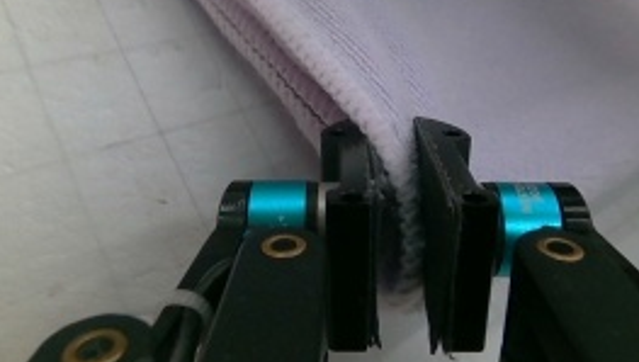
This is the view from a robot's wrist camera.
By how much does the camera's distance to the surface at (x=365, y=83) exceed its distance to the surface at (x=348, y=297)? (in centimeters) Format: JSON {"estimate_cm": 2.3}
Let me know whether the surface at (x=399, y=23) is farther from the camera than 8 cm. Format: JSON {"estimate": true}
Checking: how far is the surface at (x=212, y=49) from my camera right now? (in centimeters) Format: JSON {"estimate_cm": 13.2}
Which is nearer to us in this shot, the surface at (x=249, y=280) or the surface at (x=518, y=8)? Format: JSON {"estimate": "surface at (x=249, y=280)"}
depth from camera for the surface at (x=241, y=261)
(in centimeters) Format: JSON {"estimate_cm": 6.7}
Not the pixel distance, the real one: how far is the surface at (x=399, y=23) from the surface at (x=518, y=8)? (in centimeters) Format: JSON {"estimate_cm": 5.7}
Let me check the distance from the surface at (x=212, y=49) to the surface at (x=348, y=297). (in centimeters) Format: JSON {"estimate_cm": 8.0}
